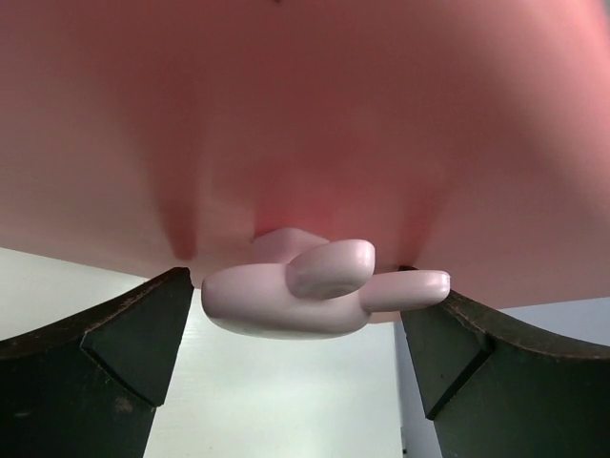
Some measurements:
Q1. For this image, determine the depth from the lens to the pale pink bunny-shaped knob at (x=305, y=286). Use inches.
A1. 3.9in.

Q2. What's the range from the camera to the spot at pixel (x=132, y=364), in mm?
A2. 101mm.

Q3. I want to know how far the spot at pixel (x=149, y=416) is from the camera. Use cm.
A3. 11.3cm.

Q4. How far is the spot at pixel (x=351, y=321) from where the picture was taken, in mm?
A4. 110mm.

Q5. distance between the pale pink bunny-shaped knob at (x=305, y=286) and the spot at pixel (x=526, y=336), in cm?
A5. 5.2cm.

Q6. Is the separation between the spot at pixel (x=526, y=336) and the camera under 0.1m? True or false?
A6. True.

